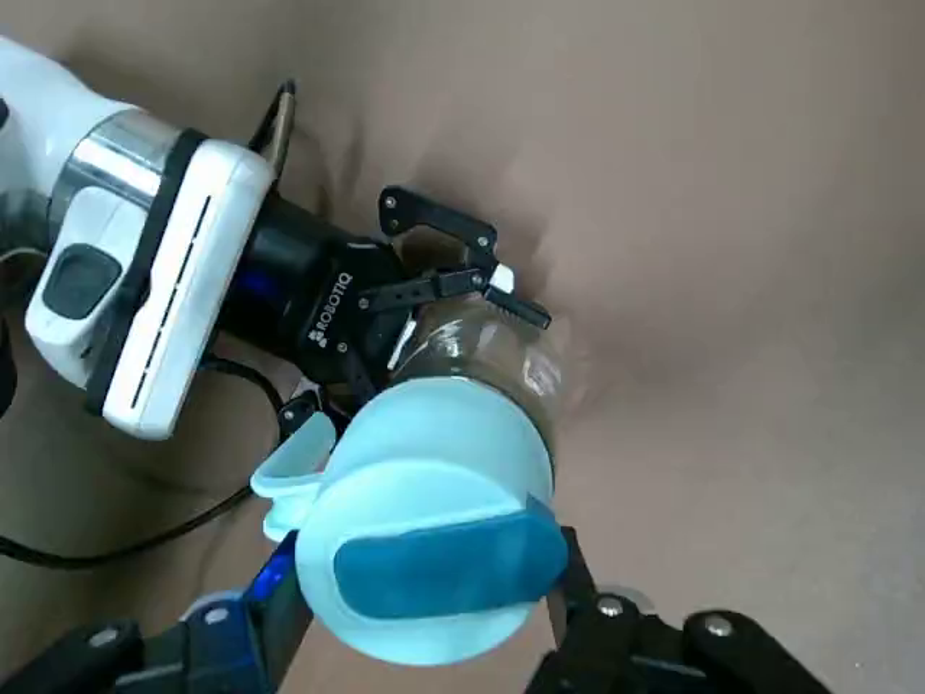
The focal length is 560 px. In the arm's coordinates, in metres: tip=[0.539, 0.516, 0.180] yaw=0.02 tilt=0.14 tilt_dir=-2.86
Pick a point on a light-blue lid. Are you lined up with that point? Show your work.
Light-blue lid: at (428, 535)
Spot straight below the gripper: (433, 545)
Gap right in the picture ≈ 0.005 m
Gap up in the picture ≈ 0.020 m
Picture right, in the arm's axes = (cos(yaw), sin(yaw)) = (cos(0.02), sin(0.02)) = (1.000, 0.020)
Picture up, in the arm's axes = (-sin(yaw), cos(yaw)) = (-0.020, 1.000)
Move = gap right · picture right + gap up · picture up = 0.005 · (1.000, 0.020) + 0.020 · (-0.020, 1.000) = (0.005, 0.020) m
Target = tip + move = (0.539, 0.516) + (0.005, 0.020) = (0.544, 0.536) m
Length of the move = √(0.005² + 0.020²) = 0.021 m
Lined up (within 0.02 m)? 0.021 ≥ 0.02, so no
